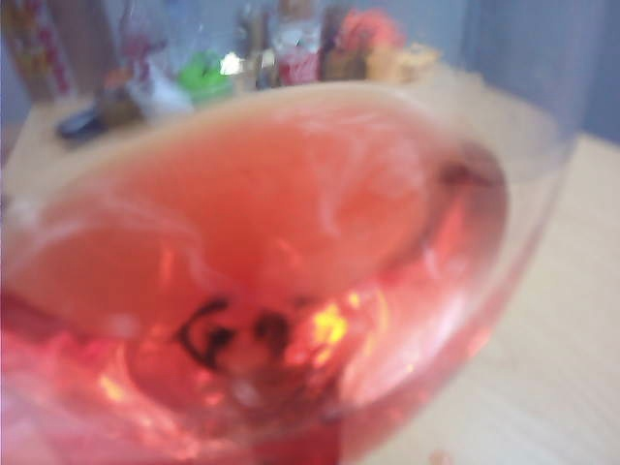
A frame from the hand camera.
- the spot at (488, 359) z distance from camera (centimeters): 33.4
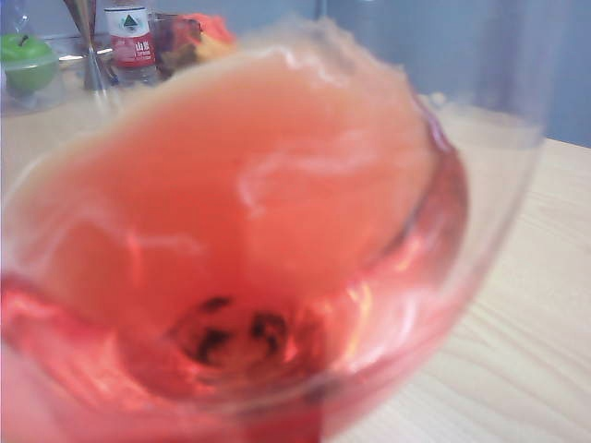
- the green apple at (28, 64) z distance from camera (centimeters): 61.2
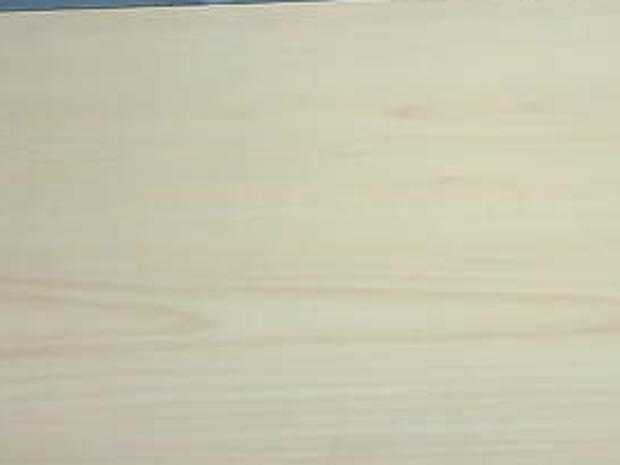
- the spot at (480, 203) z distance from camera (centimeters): 47.9
